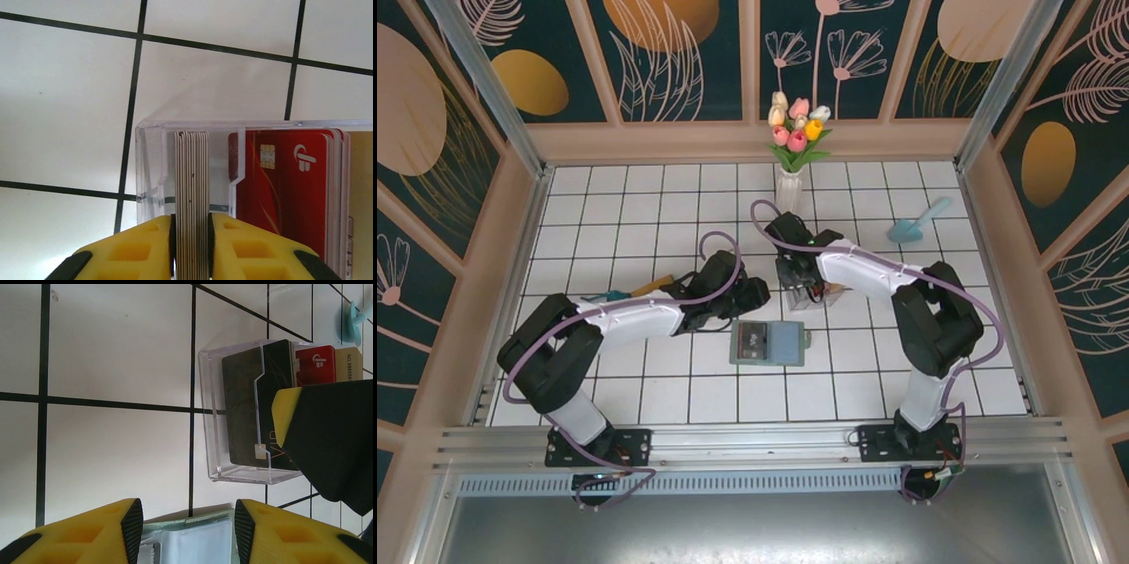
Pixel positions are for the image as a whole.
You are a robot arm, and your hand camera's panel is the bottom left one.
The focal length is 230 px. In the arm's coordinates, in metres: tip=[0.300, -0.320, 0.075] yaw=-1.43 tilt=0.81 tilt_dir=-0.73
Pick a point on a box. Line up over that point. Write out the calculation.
Box: pixel (210, 412)
Spot straight below the gripper: (122, 481)
Error right in the image ~ 0.074 m
Error up in the image ~ 0.047 m
Image right, in the arm's axes = (cos(yaw), sin(yaw)) = (cos(-1.43), sin(-1.43)) = (0.140, -0.990)
Image up, in the arm's axes = (-sin(yaw), cos(yaw)) = (0.990, 0.140)
Move = error right * image right + error up * image up = 0.074 * (0.140, -0.990) + 0.047 * (0.990, 0.140) = (0.057, -0.067) m
New position = tip + move = (0.300, -0.320) + (0.057, -0.067) = (0.357, -0.387) m
Length of the move = sqrt(0.057**2 + (-0.067)**2) = 0.088 m
Lined up before moving (within 0.02 m)? 0.088 >= 0.02, so no
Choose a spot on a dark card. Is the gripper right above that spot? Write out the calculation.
Dark card: pixel (247, 406)
Spot straight below the gripper: (122, 481)
Error right in the image ~ 0.089 m
Error up in the image ~ 0.051 m
Image right, in the arm's axes = (cos(yaw), sin(yaw)) = (cos(-1.43), sin(-1.43)) = (0.140, -0.990)
Image up, in the arm's axes = (-sin(yaw), cos(yaw)) = (0.990, 0.140)
Move = error right * image right + error up * image up = 0.089 * (0.140, -0.990) + 0.051 * (0.990, 0.140) = (0.063, -0.081) m
New position = tip + move = (0.300, -0.320) + (0.063, -0.081) = (0.363, -0.401) m
Length of the move = sqrt(0.063**2 + (-0.081)**2) = 0.103 m
Lined up (within 0.02 m)? 0.103 >= 0.02, so no
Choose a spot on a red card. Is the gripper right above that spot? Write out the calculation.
Red card: pixel (314, 364)
Spot straight below the gripper: (122, 481)
Error right in the image ~ 0.148 m
Error up in the image ~ 0.089 m
Image right, in the arm's axes = (cos(yaw), sin(yaw)) = (cos(-1.43), sin(-1.43)) = (0.140, -0.990)
Image up, in the arm's axes = (-sin(yaw), cos(yaw)) = (0.990, 0.140)
Move = error right * image right + error up * image up = 0.148 * (0.140, -0.990) + 0.089 * (0.990, 0.140) = (0.109, -0.134) m
New position = tip + move = (0.300, -0.320) + (0.109, -0.134) = (0.409, -0.454) m
Length of the move = sqrt(0.109**2 + (-0.134)**2) = 0.173 m
Lined up (within 0.02 m)? 0.173 >= 0.02, so no
